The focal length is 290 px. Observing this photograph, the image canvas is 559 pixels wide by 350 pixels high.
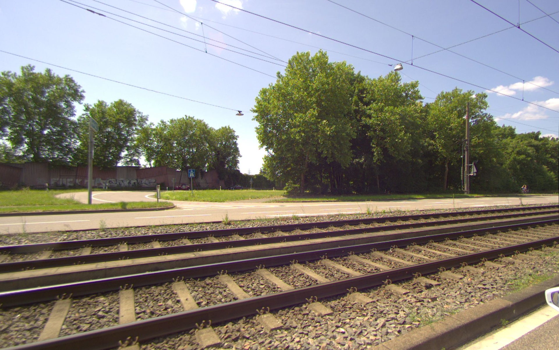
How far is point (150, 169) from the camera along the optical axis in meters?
61.1

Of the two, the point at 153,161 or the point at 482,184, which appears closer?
the point at 482,184

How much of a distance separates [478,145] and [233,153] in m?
57.3

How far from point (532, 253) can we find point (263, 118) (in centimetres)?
2567

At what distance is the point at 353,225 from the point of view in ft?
31.0

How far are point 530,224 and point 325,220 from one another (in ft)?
23.7

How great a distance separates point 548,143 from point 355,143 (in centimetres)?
4259

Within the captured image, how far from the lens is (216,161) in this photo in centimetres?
7596

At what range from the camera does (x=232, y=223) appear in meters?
9.01

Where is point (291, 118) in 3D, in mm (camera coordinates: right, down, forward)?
(1012, -6100, 31011)

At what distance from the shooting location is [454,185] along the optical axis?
162 ft

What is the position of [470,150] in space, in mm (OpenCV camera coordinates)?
(25511, -3440, 38660)

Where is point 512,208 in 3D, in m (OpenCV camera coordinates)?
(12.51, 1.66, 15.54)

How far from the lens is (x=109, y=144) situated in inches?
2079

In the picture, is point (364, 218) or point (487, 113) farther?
point (487, 113)

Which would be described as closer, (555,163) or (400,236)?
(400,236)

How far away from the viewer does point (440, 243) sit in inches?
271

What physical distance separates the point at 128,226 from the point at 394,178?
37221mm

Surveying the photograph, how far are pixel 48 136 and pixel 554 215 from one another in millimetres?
61142

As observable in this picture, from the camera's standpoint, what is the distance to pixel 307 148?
28820 millimetres

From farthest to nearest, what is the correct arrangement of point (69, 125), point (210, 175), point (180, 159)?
point (210, 175), point (180, 159), point (69, 125)

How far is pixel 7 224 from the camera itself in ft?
29.0

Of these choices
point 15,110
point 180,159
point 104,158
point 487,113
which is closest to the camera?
point 487,113
